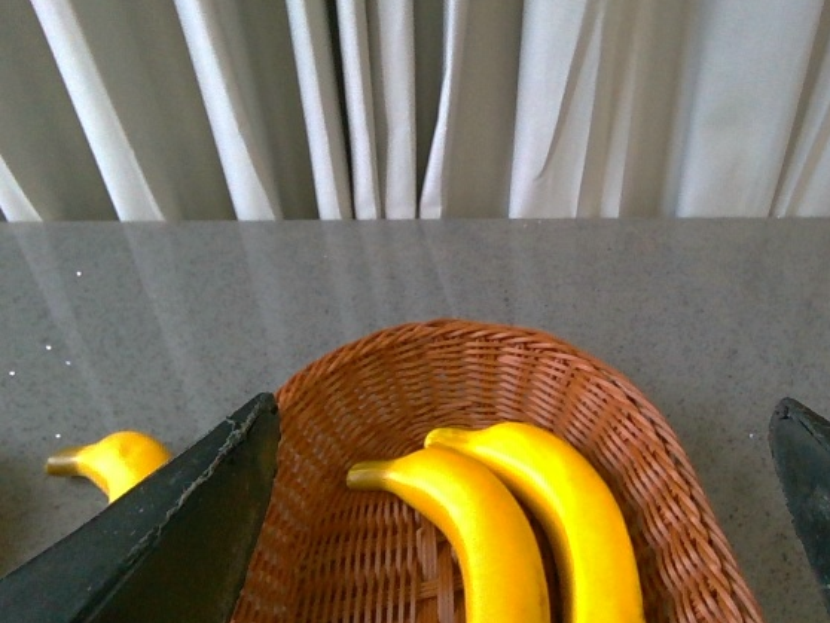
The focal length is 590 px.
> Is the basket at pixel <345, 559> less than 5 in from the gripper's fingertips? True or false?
false
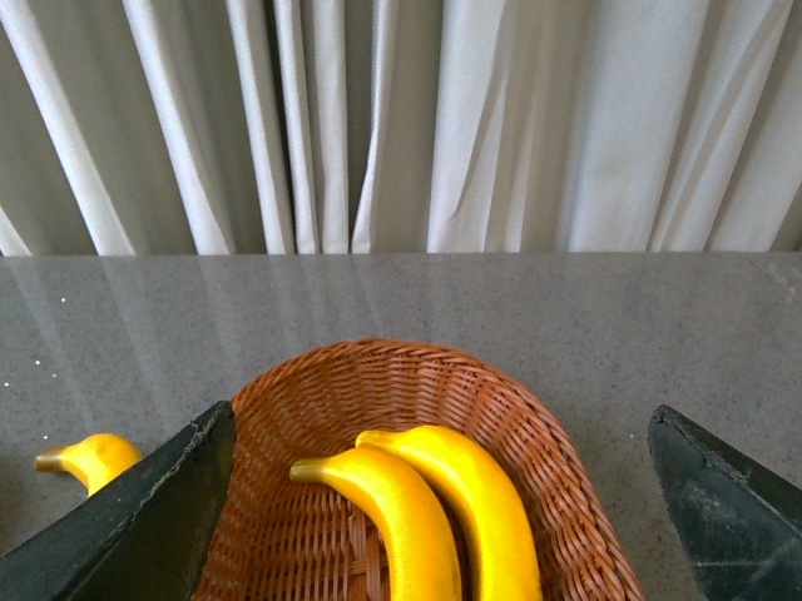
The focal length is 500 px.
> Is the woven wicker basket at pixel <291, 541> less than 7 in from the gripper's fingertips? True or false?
false
